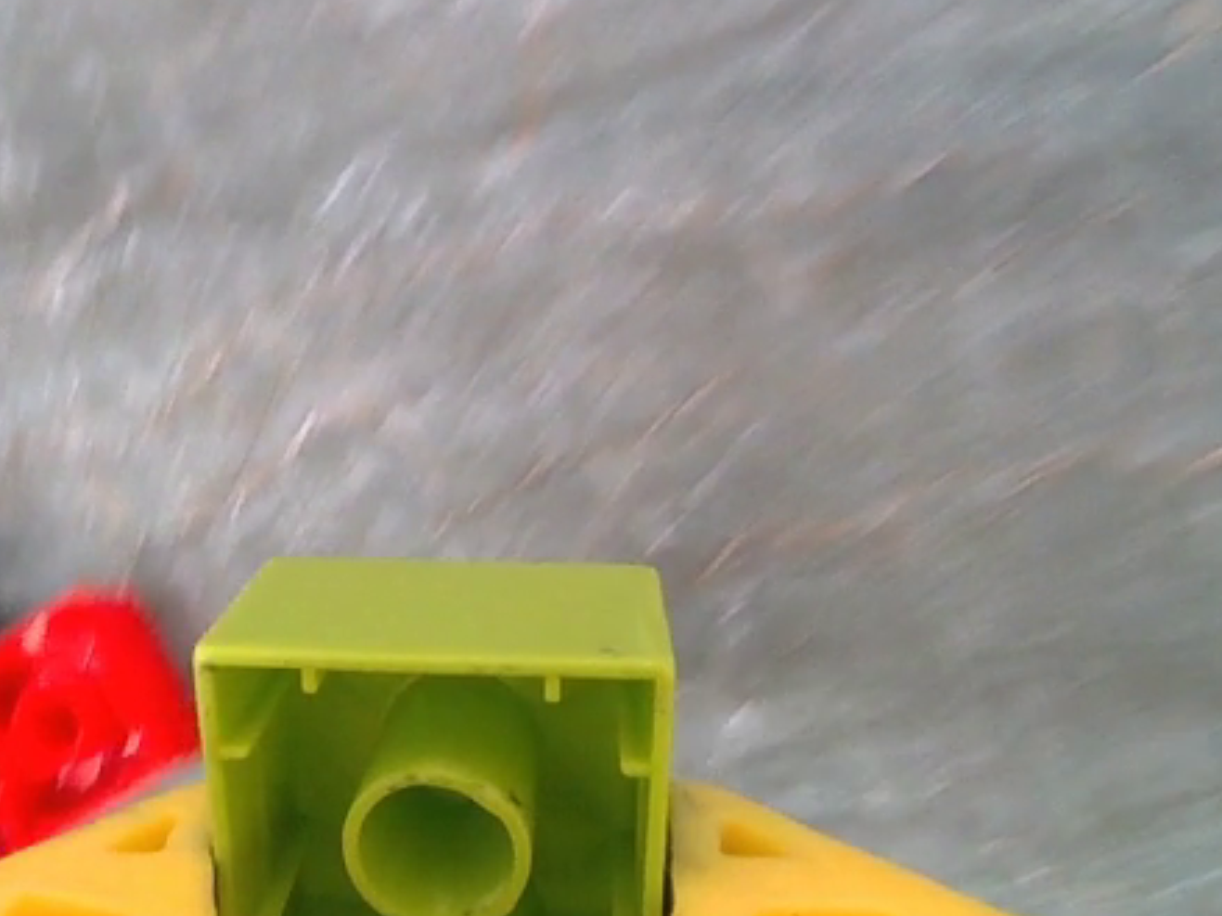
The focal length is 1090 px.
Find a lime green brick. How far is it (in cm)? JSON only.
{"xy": [441, 736], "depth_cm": 7.4}
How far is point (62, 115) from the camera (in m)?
0.212
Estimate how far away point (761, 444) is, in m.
0.178
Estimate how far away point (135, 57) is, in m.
0.210
